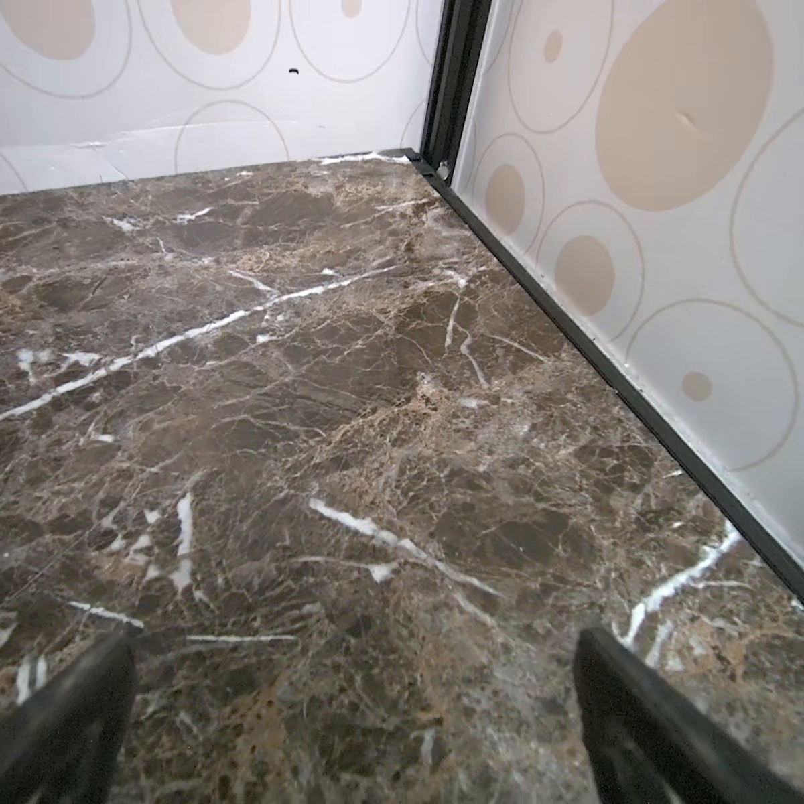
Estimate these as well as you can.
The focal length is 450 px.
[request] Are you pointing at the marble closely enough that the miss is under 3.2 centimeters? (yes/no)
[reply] No.
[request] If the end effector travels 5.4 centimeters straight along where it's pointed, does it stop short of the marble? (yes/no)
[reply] Yes.
